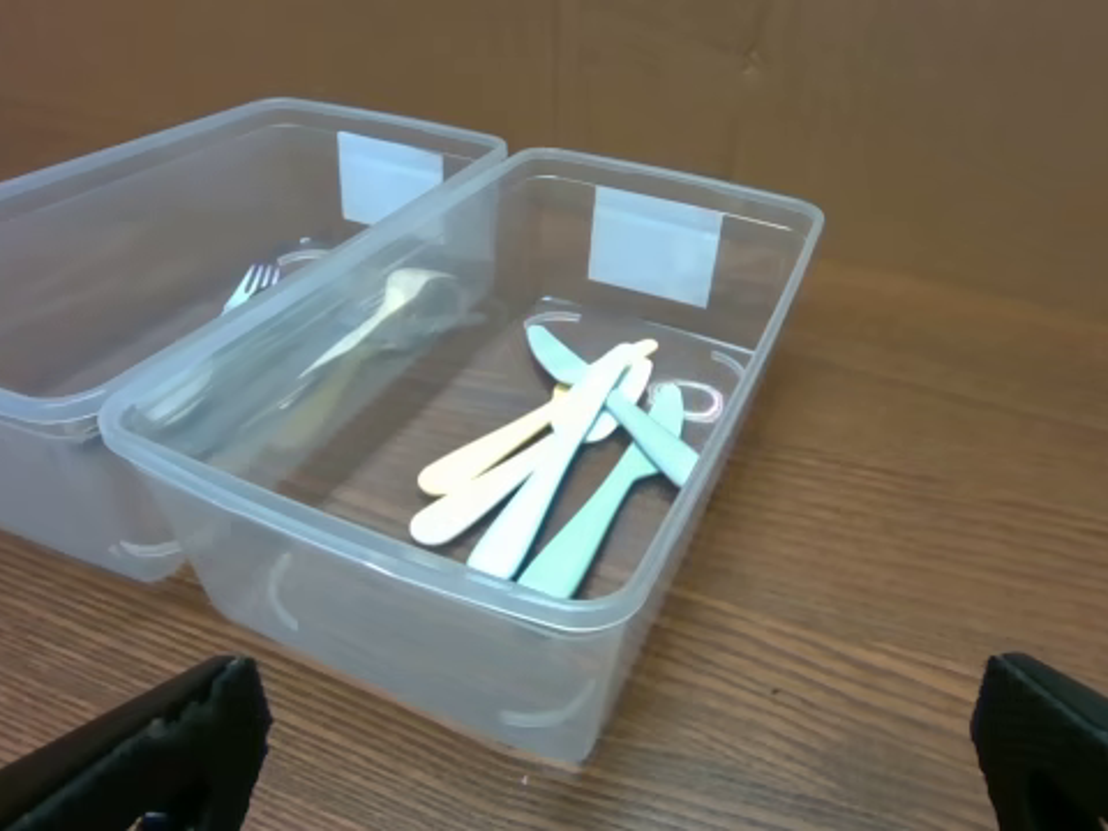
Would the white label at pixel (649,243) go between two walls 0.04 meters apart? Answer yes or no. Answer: no
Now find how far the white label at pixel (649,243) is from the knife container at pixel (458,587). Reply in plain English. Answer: Taking depth into account, the knife container at pixel (458,587) and the white label at pixel (649,243) are 315 millimeters apart.
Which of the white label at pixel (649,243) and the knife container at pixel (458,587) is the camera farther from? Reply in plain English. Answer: Checking the white label at pixel (649,243) against the knife container at pixel (458,587), the farther from the camera turns out to be the white label.
